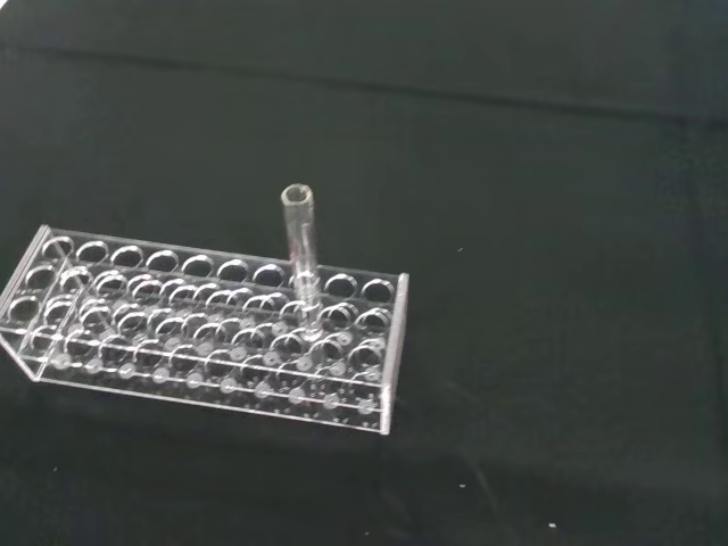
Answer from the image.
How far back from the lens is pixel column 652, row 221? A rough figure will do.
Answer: About 22 inches.
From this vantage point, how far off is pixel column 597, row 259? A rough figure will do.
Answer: About 21 inches.
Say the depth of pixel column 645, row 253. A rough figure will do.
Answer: About 22 inches.
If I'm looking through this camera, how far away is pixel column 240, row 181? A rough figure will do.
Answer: About 23 inches.
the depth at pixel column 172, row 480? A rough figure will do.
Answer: About 17 inches.
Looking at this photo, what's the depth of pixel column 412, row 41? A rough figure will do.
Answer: About 28 inches.
